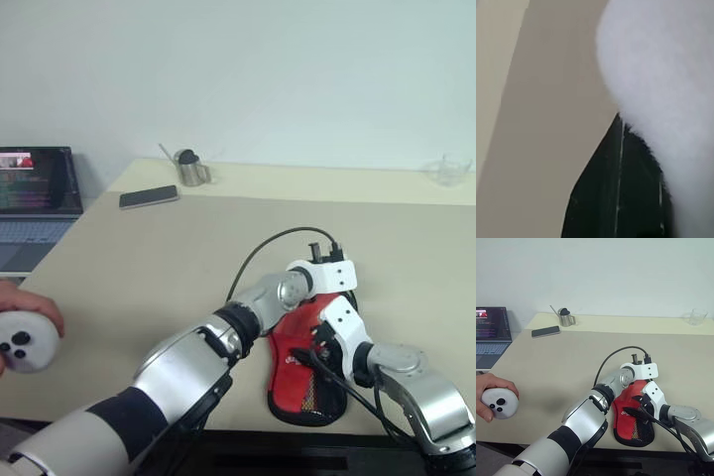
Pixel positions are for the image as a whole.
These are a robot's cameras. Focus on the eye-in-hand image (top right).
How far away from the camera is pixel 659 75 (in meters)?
0.063

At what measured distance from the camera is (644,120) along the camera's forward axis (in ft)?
0.210

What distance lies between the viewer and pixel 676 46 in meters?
0.062

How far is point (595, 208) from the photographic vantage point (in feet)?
0.195

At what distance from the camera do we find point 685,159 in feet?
0.198

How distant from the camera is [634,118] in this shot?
6.5cm

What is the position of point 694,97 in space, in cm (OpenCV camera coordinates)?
(1.3, -0.3, 6.0)

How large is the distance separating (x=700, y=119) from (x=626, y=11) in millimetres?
20

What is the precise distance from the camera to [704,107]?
0.197ft

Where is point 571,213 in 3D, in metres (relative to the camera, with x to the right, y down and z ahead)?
(-0.003, 0.012, 0.061)

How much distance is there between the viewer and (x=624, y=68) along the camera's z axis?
0.218ft

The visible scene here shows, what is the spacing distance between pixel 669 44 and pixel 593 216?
0.024 metres
